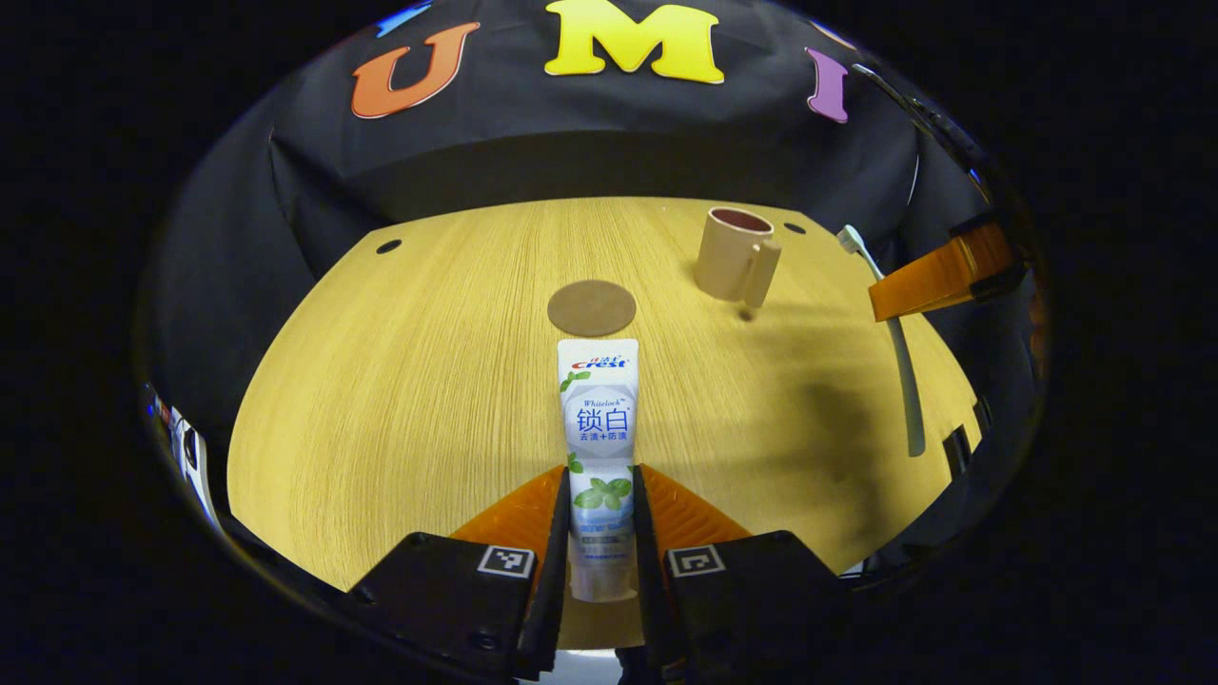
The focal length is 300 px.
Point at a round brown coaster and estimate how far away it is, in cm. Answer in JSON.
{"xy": [591, 307], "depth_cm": 28.1}
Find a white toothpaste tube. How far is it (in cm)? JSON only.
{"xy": [598, 409], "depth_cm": 12.3}
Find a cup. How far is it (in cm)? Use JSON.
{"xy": [728, 253], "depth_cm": 26.2}
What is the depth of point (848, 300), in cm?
31.6
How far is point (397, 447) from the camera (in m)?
0.172
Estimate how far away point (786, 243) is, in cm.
42.0
